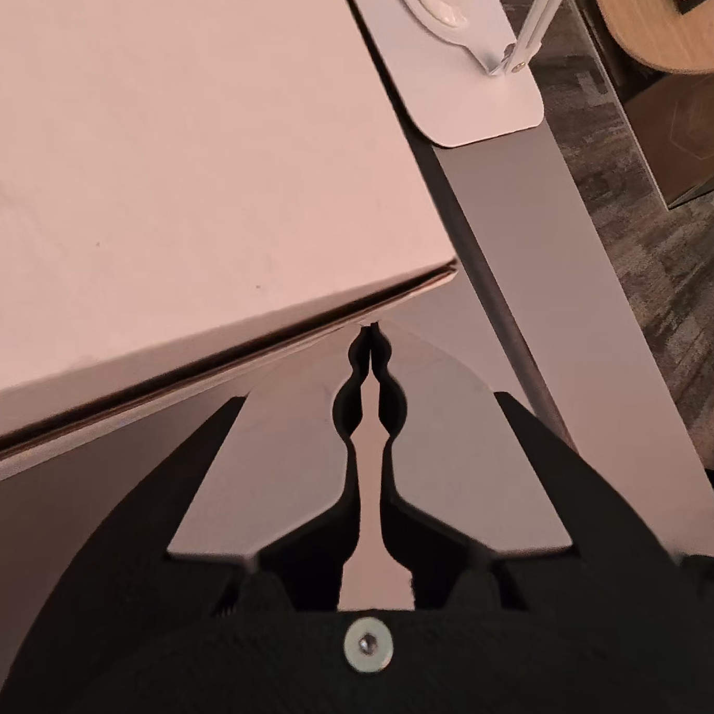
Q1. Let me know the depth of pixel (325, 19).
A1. 115 millimetres

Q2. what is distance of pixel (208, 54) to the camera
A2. 93 millimetres

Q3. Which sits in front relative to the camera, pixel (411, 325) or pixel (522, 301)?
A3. Pixel (411, 325)

